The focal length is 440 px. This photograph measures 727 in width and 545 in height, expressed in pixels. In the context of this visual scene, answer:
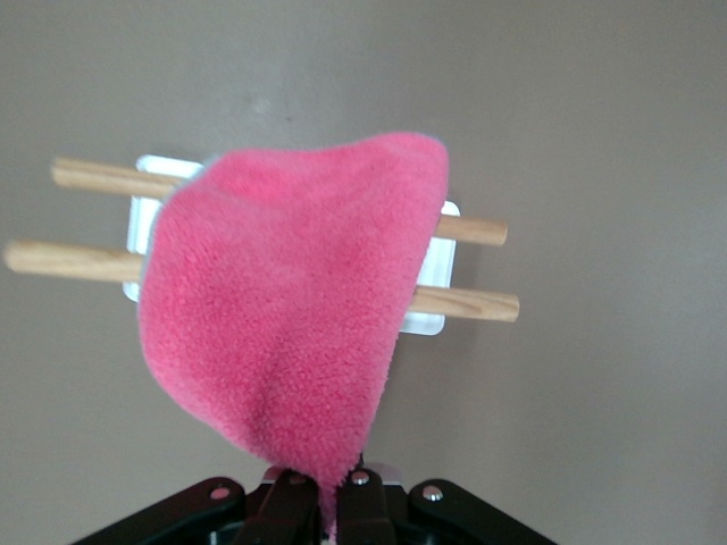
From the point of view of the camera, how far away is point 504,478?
1.223 feet

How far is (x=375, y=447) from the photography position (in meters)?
0.356

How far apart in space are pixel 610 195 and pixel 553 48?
12.9 cm

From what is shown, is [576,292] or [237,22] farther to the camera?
[576,292]

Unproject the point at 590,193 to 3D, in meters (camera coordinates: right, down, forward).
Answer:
(0.186, -0.070, 0.364)

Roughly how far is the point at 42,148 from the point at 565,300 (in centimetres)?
41.8

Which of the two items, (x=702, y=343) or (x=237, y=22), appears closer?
(x=237, y=22)

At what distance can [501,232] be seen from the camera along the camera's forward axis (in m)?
0.250

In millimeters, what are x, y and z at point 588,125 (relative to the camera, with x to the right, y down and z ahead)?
(183, -125, 360)

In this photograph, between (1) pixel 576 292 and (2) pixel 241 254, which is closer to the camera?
(2) pixel 241 254

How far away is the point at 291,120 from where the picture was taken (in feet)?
1.087

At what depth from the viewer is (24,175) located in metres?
0.313

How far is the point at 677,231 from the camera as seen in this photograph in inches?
14.82

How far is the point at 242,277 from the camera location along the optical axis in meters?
0.163

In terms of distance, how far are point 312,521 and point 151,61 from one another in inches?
13.12

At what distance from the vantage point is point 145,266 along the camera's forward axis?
0.511 ft

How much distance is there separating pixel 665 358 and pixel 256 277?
1.248 feet
